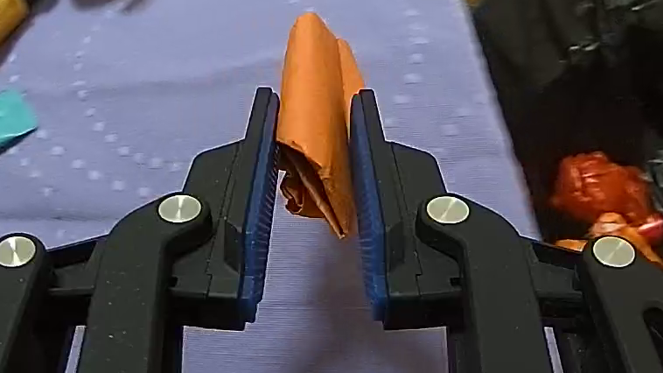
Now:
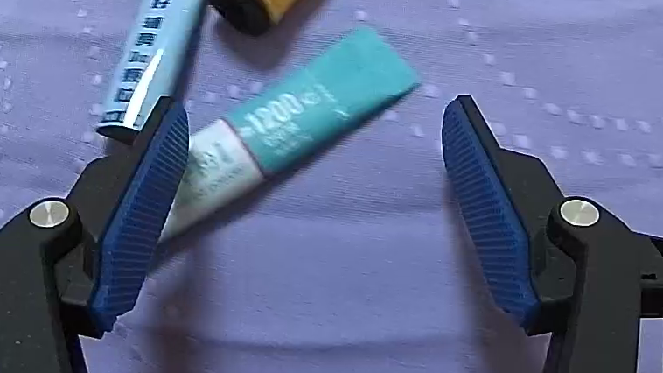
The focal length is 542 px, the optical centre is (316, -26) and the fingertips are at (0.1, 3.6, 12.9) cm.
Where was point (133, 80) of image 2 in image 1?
out of view
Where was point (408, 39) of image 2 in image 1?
[40, 97]
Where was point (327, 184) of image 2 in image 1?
out of view
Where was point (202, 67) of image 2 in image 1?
out of view
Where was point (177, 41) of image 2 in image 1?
out of view
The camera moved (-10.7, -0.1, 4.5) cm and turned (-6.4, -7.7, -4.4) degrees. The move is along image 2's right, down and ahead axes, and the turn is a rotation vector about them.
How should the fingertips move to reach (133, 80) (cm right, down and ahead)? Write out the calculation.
Same point in image 1: out of view, so can't triangulate
Estimated depth ≈ 13.5 cm
Right of the camera ≈ -4.8 cm
Down from the camera ≈ 2.8 cm
Offset = (right, down, depth) - fingertips = (-4.8, 2.8, 13.5) - (0.1, 3.6, 12.9) = (-4.9, -0.8, 0.6) cm
Would the fingertips close on that exact spot? maybe
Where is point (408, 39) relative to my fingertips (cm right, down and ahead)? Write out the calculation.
Same point in image 1: (40, 97)
Lens distortion: too large to triangulate
Estimated depth ≈ 15.0 cm
Right of the camera = (x - centre x) · depth / focal length = (408 - 316) · 15.0 / 542 = 2.5 cm
Down from the camera = (y - centre y) · depth / focal length = (39 - (-26)) · 15.0 / 542 = 1.8 cm
Offset = (right, down, depth) - fingertips = (2.5, 1.8, 15.0) - (0.1, 3.6, 12.9) = (2.4, -1.8, 2.1) cm
Would the fingertips close on that exact spot? no
